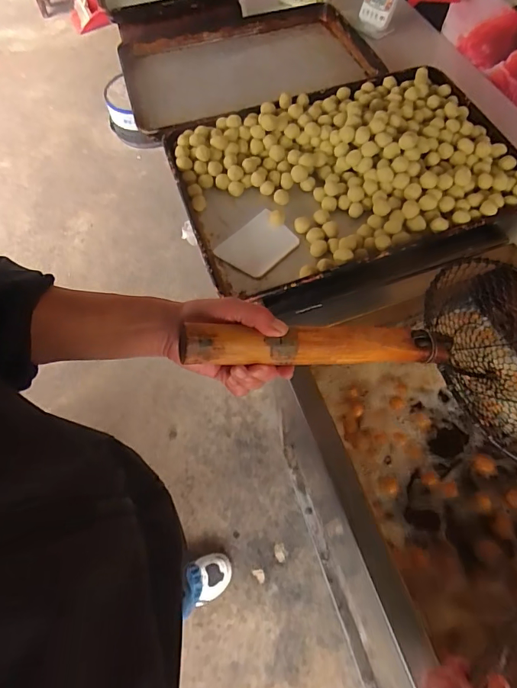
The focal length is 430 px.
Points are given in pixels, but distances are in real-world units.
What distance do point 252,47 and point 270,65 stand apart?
0.10 m

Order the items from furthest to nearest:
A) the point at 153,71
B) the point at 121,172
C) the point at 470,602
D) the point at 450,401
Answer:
the point at 121,172, the point at 153,71, the point at 450,401, the point at 470,602

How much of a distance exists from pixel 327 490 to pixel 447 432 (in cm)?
60.6

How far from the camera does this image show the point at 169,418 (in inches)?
58.92

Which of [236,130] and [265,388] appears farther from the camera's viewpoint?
[265,388]

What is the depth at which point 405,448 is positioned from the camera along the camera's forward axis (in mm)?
704

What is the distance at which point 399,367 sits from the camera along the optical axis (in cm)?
75.4

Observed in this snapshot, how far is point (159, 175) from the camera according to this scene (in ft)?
6.52

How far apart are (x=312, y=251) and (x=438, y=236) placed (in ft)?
0.68

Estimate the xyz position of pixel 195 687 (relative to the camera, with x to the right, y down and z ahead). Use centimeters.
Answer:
(-15.1, 81.5, 115.5)

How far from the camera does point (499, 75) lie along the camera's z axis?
955 millimetres

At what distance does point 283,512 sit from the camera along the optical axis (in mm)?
1283

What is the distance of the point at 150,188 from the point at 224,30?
0.99 m

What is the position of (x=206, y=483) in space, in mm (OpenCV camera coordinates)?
(-156, 411, 1371)

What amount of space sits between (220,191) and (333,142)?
0.23m

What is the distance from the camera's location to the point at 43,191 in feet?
6.66

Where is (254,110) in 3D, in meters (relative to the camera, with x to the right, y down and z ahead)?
(-0.008, -0.459, 0.784)

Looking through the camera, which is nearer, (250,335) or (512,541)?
(250,335)

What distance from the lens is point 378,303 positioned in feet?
2.24

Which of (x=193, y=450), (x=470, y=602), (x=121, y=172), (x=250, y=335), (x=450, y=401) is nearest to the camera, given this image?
(x=250, y=335)

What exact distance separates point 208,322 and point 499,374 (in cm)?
48.0

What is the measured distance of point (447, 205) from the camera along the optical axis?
708 mm

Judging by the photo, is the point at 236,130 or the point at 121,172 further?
the point at 121,172
